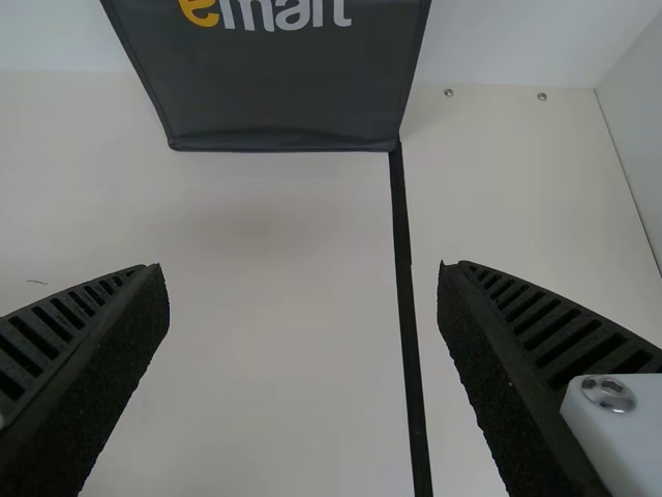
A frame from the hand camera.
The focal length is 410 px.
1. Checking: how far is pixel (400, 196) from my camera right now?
51.0 centimetres
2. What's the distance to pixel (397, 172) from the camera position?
52.6 centimetres
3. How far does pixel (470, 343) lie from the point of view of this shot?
9.3 centimetres
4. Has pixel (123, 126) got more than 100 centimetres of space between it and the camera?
No
